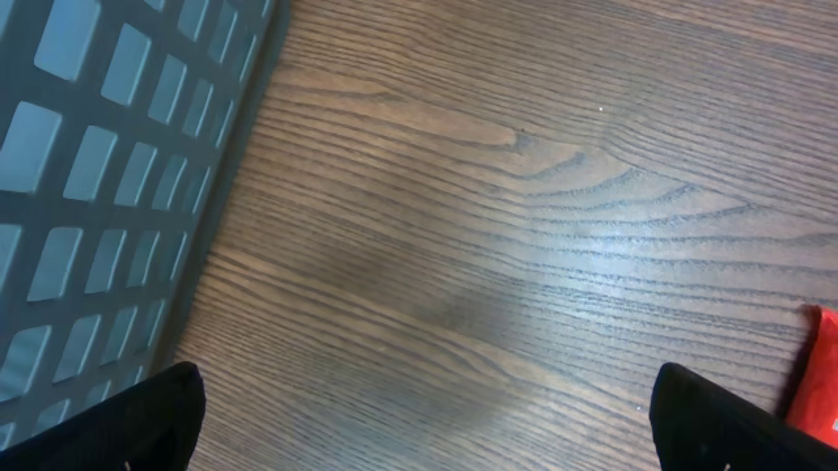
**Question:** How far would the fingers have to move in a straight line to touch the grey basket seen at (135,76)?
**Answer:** The grey basket seen at (135,76) is 14.8 cm away.

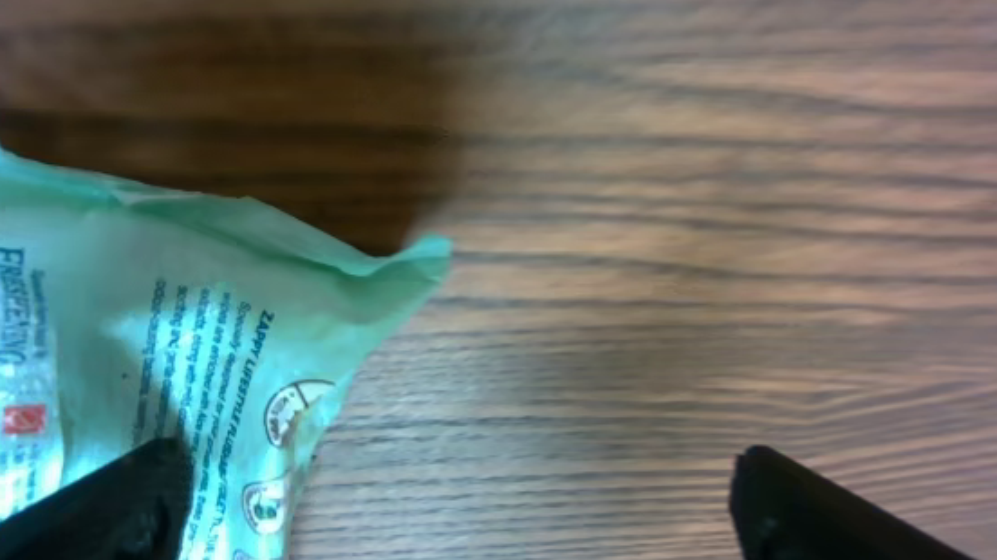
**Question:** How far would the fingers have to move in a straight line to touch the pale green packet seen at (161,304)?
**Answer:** The pale green packet seen at (161,304) is 5.3 cm away.

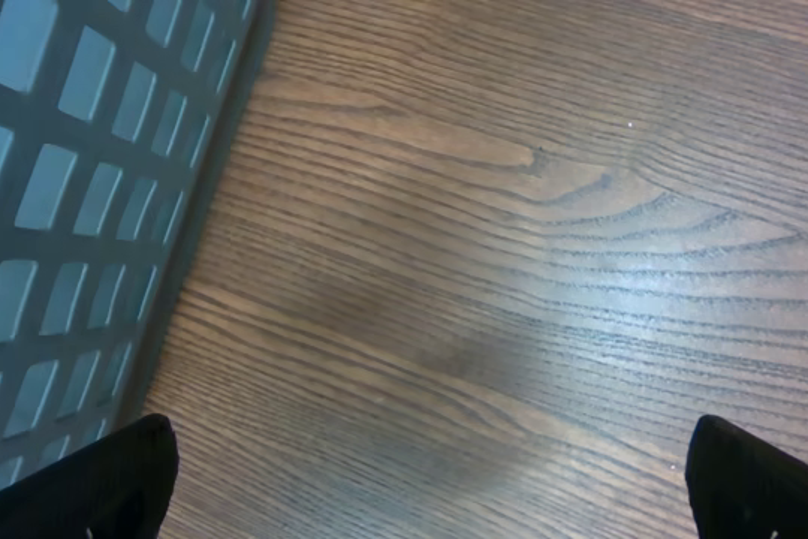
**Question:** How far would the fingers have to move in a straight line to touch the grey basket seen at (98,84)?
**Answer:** The grey basket seen at (98,84) is 14.7 cm away.

